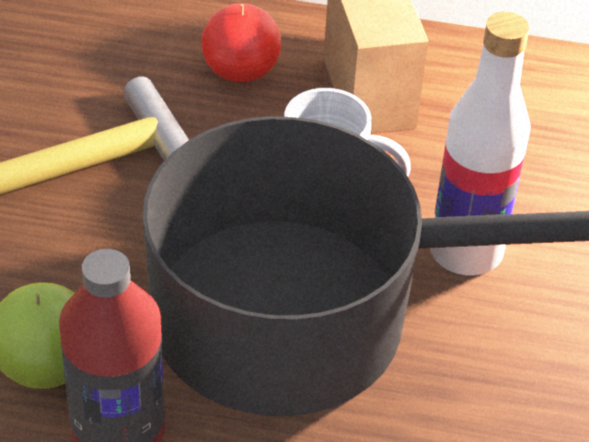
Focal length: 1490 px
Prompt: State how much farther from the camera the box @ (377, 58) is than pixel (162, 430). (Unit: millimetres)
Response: My estimate is 170 mm.

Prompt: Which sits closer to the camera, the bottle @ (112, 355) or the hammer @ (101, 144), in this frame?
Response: The bottle, it seems.

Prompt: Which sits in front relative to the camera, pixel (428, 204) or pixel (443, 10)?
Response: It looks like pixel (428, 204) is nearer.

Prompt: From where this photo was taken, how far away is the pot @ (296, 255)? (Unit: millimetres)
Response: Estimated at 1190 mm.

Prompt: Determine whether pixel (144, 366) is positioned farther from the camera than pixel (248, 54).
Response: no

